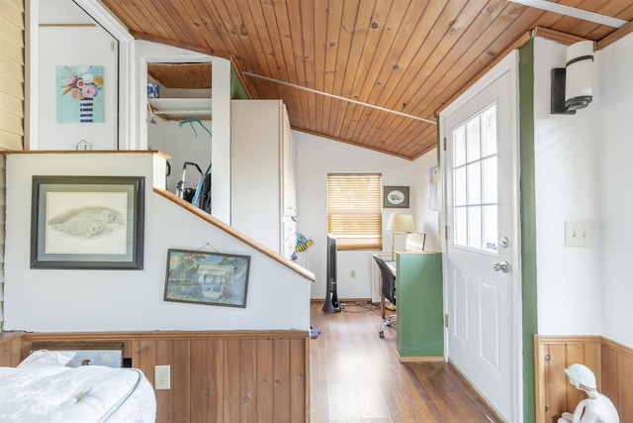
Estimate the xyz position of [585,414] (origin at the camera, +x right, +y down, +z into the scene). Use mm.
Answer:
(1136, 858, 1308)

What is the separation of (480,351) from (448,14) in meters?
1.95

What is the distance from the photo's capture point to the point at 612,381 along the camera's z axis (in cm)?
139

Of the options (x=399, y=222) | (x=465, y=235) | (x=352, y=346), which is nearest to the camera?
(x=465, y=235)

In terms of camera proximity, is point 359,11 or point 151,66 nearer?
point 359,11

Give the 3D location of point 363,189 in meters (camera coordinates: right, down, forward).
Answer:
(0.66, -0.31, 4.34)

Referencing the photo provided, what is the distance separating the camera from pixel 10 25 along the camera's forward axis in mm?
1276

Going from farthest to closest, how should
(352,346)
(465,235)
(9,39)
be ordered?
(352,346), (465,235), (9,39)

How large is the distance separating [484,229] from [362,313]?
2215 millimetres

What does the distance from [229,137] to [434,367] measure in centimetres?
239

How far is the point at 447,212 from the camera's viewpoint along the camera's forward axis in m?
2.45

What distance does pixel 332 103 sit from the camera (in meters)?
2.95

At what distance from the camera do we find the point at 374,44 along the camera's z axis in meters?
1.81

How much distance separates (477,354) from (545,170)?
126cm

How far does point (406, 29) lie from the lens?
162 centimetres

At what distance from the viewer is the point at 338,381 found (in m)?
2.22

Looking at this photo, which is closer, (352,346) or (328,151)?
(352,346)

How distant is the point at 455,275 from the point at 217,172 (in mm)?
1957

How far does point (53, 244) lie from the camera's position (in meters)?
1.30

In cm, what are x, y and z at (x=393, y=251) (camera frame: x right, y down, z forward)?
(104, 54, 421)

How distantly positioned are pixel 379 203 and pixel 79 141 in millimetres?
3372

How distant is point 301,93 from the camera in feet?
9.34

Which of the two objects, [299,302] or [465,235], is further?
[465,235]
